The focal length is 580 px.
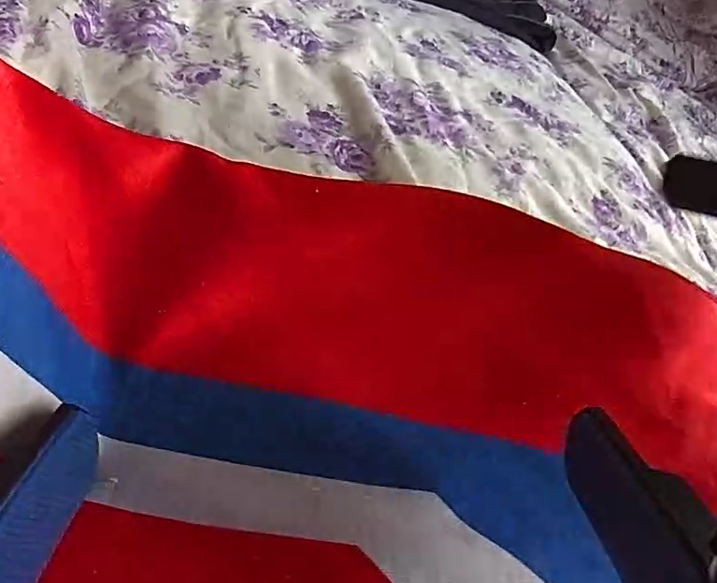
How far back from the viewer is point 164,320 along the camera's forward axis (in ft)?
0.419

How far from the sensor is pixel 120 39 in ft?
0.712

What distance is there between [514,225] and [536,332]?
0.107ft

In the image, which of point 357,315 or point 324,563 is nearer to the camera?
point 324,563

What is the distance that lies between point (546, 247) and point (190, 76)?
15.8 cm

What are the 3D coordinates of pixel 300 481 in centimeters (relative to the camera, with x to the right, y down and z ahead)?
(-1.2, 4.0, 11.5)

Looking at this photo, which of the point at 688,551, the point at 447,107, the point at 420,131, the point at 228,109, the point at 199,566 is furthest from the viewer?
the point at 447,107

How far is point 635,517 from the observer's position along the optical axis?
0.082 m

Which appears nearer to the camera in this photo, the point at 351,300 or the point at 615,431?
the point at 615,431

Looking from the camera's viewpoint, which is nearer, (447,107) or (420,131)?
(420,131)

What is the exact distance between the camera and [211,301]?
133 mm

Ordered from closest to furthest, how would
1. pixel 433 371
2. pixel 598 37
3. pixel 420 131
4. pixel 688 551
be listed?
pixel 688 551
pixel 433 371
pixel 420 131
pixel 598 37

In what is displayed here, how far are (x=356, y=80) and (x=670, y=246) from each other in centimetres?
19.4

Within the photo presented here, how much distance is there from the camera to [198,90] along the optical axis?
215 mm

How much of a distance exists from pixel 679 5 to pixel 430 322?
90.6 cm

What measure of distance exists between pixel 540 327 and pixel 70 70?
0.185 m

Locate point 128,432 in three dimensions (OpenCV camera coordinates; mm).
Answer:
(-47, 30, 110)

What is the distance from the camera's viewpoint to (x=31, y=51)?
0.578ft

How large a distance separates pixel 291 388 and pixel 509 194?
0.537 feet

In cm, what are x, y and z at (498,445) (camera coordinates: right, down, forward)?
(3.4, 3.8, 13.4)

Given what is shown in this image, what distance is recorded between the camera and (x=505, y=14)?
19.21 inches

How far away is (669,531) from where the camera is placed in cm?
7.2

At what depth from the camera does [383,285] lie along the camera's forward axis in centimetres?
14.9
